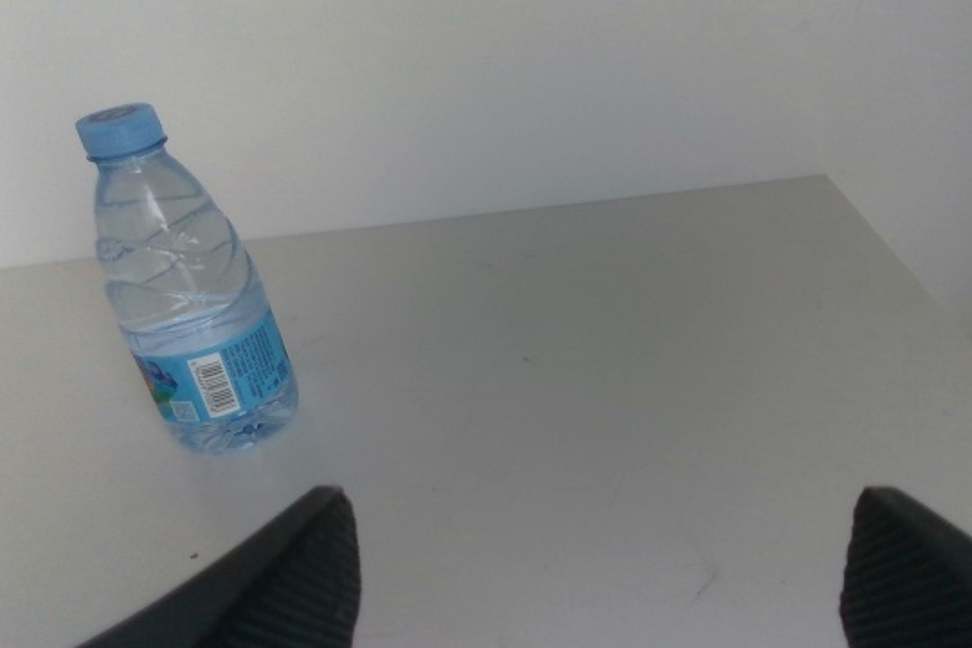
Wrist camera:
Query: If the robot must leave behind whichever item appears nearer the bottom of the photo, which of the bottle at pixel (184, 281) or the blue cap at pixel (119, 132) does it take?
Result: The blue cap.
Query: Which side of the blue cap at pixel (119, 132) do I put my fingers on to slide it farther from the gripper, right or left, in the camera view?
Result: Right.
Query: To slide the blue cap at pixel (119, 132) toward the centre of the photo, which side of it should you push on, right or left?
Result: Left.
